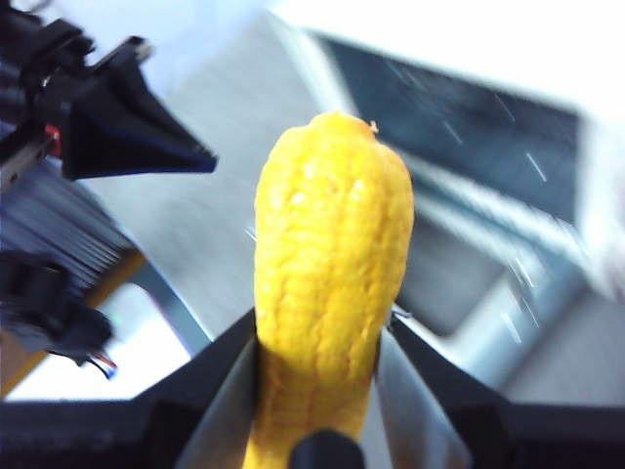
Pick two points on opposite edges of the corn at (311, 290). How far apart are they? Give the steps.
Real size: about 3.5 cm
Edges: (254, 288), (396, 294)
Size in pixels = sqrt((396 - 254)^2 + (294 - 288)^2) = 142 px
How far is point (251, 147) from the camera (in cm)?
67.1
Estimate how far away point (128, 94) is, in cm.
29.8
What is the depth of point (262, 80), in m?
0.758
